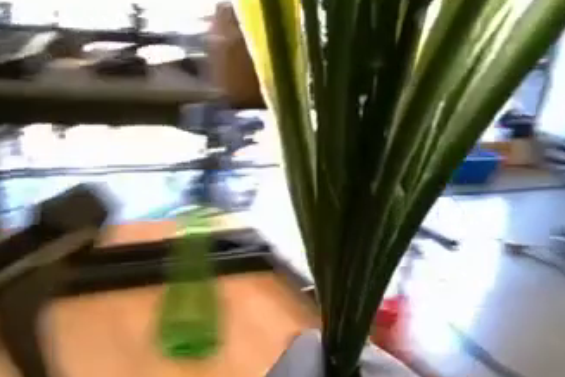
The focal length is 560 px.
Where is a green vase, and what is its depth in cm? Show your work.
Location: (187, 313)
Endpoints: (188, 213), (188, 357)
Size in the image = 357 - 213 = 144 px
Real size: about 12.6 cm
Depth = focal length * real size / size in the image = 560 * 12.6 / 144 = 49.0 cm
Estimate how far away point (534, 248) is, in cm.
331.0
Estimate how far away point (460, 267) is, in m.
3.03
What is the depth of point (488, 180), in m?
4.25
